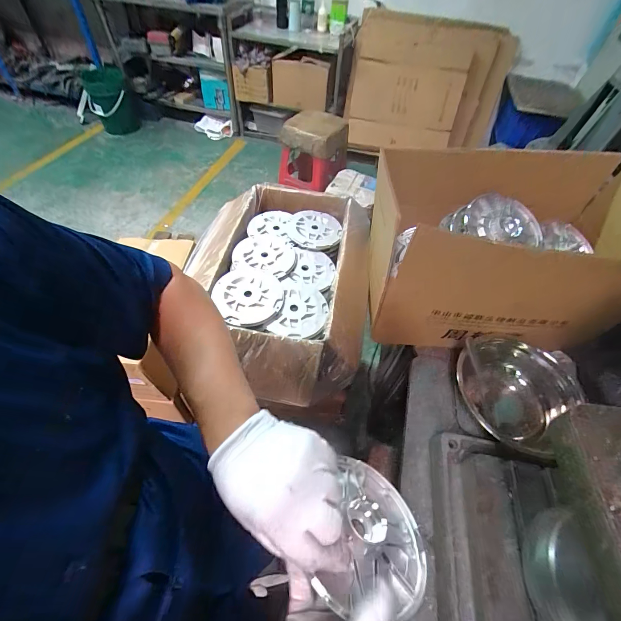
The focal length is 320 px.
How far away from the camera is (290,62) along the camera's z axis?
1905 mm

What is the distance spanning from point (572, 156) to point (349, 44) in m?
2.024

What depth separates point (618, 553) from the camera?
244 millimetres

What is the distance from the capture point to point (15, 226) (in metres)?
0.221

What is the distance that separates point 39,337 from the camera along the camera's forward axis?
8.60 inches

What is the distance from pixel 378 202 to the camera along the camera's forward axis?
68.5 cm

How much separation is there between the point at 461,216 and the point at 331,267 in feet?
0.921

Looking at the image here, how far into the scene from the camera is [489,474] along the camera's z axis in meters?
0.494

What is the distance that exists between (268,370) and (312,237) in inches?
13.86

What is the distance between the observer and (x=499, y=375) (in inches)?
25.86

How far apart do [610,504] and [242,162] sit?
96.78 inches

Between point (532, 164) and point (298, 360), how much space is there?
58.7 centimetres

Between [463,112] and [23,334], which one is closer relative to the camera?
[23,334]

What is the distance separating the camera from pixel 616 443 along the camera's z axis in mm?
288

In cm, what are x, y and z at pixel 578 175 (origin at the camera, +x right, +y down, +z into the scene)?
(52.2, -26.2, 62.0)

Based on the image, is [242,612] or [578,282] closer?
[242,612]

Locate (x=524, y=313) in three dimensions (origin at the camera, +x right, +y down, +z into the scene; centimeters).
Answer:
(39.6, 0.6, 58.9)

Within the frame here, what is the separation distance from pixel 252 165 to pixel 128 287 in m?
2.156

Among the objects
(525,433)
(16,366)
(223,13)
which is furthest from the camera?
(223,13)

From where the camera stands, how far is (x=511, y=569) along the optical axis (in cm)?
41.6

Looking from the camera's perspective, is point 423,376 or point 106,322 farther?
point 423,376

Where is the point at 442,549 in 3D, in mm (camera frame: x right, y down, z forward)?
(194, 351, 468)

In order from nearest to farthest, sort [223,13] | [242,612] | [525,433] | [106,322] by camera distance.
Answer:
[106,322], [242,612], [525,433], [223,13]
